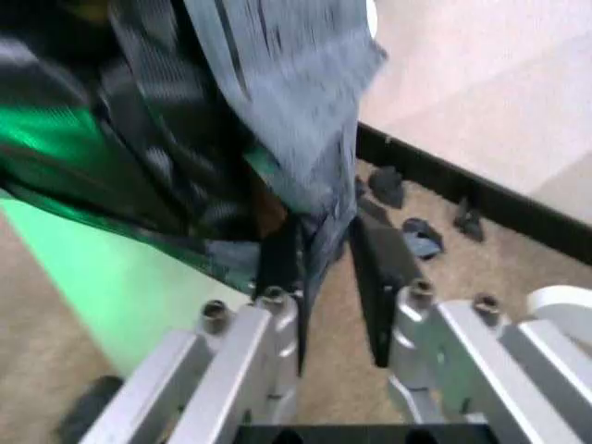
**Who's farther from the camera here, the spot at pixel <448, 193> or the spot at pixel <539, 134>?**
spot at pixel <448, 193>

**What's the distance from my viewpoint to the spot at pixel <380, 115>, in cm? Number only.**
52

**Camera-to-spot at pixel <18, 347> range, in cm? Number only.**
32

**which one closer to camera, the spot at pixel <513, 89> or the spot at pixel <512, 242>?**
spot at pixel <513, 89>

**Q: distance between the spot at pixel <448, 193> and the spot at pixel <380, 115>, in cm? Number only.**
16

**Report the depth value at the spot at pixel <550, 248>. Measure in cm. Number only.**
51

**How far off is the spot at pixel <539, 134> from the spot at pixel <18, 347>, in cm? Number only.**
70

